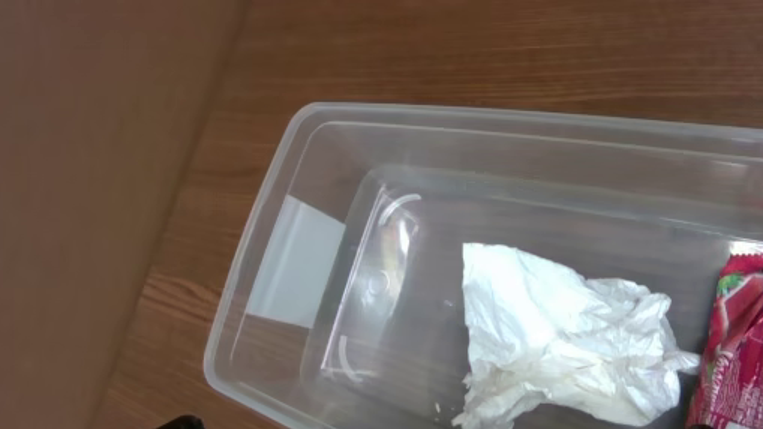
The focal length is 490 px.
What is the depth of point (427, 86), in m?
0.412
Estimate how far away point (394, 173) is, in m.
0.373
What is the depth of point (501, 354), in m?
0.282
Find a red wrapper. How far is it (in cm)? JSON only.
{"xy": [762, 279], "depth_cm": 25.4}
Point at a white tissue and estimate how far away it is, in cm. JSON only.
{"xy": [571, 347], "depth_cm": 27.1}
